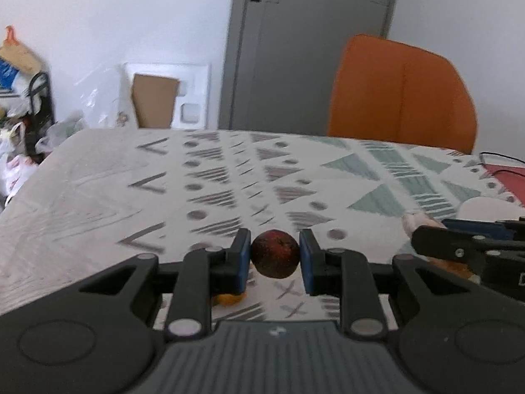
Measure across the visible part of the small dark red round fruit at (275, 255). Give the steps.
Real size ≈ 2.2 cm
Edge pixels: (275, 229), (275, 279)
Size in pixels = 279 − 229 = 50 px
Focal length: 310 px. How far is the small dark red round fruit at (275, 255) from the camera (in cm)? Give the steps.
Depth = focal length × real size / size in pixels = 310 × 2.2 / 50 = 13.6 cm
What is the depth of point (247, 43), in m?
1.491
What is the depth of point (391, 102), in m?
0.740
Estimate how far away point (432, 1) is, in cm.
120.0
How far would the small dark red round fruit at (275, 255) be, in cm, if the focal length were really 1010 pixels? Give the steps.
Depth = focal length × real size / size in pixels = 1010 × 2.2 / 50 = 44.4 cm
